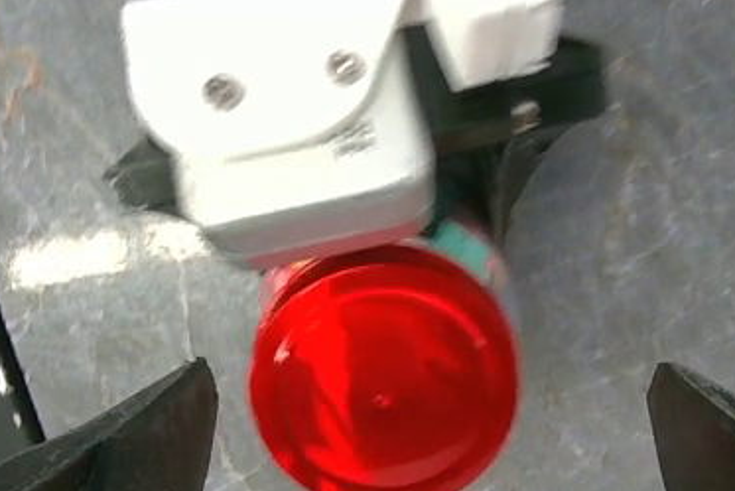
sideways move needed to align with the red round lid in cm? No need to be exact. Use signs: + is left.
+1
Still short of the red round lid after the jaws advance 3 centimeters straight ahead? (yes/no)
No.
